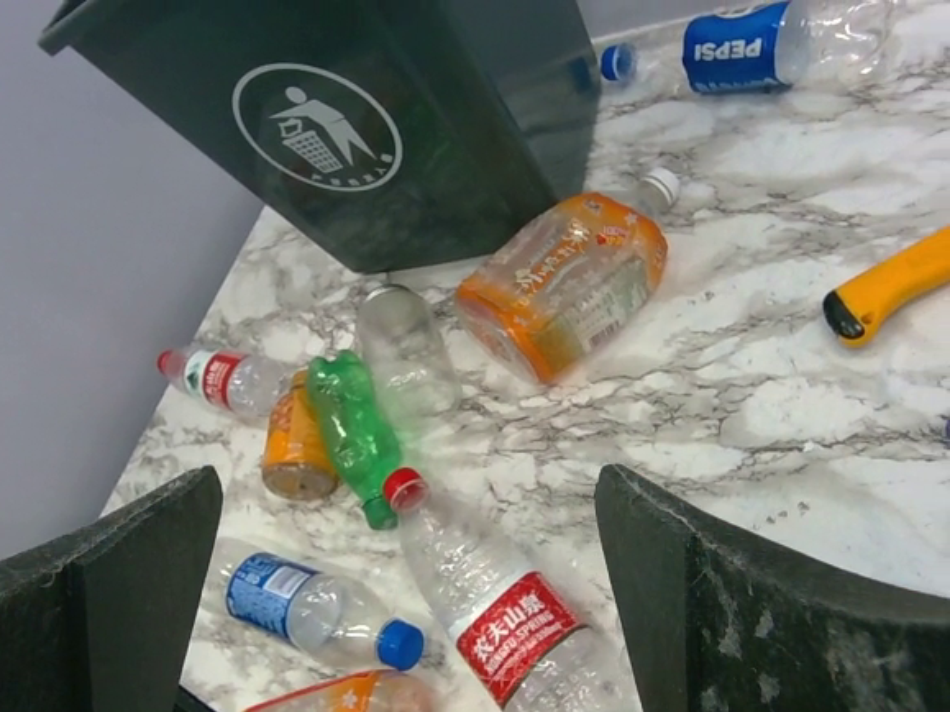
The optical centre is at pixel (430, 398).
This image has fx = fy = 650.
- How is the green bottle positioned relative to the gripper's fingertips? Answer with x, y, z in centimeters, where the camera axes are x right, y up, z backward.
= (-4.9, -1.6, -37.0)
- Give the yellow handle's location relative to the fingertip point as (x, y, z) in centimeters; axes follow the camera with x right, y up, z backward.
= (26.3, 7.6, -22.7)
